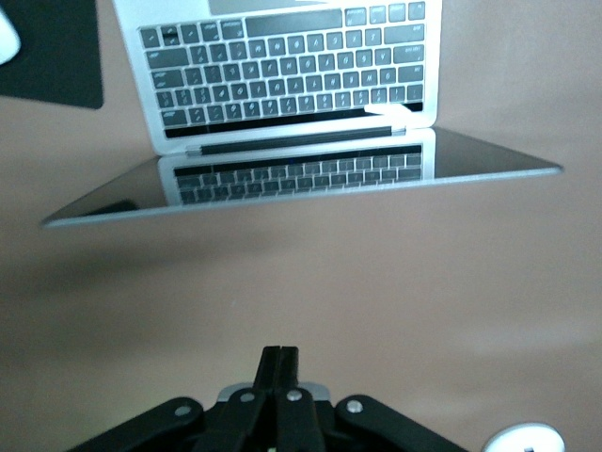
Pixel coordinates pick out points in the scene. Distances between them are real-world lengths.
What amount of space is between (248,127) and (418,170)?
0.181 metres

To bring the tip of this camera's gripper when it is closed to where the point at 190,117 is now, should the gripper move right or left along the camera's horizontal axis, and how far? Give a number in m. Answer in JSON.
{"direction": "left", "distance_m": 0.107}

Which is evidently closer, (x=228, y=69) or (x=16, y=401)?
(x=228, y=69)

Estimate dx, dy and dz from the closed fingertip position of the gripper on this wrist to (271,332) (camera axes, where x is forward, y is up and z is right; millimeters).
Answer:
(337, -79, -34)

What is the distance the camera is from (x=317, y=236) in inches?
17.54

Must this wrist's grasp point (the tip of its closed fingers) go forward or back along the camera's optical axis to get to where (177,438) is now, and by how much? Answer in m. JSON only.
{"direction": "back", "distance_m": 0.061}

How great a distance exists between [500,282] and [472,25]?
1.047 feet

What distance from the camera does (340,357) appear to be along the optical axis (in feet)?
1.726

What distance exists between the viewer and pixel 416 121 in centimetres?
39.1

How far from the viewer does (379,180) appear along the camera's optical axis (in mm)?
315

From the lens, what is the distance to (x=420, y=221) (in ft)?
1.460

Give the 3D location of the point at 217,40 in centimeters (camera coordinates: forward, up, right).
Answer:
(34.8, 18.1, -8.3)

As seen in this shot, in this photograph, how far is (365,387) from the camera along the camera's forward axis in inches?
21.81

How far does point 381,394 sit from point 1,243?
54.9 cm

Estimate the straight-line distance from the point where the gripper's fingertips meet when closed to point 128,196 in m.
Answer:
0.201

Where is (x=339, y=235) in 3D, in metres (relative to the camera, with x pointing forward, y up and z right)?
(0.447, -0.007, 0.043)

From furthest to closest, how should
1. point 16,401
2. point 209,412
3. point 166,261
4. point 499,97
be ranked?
point 16,401, point 166,261, point 499,97, point 209,412

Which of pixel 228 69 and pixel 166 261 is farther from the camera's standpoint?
pixel 166 261

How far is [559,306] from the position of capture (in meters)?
0.512

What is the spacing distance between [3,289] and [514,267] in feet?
2.146

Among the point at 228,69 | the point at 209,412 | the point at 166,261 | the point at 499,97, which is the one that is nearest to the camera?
the point at 209,412

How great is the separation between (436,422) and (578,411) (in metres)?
0.242

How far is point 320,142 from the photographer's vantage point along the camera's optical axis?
1.295ft

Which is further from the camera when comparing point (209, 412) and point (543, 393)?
point (543, 393)

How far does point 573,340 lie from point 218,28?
0.631 meters

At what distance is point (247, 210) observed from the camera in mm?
427

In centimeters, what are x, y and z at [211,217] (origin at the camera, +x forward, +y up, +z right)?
(42.7, 1.5, -10.9)
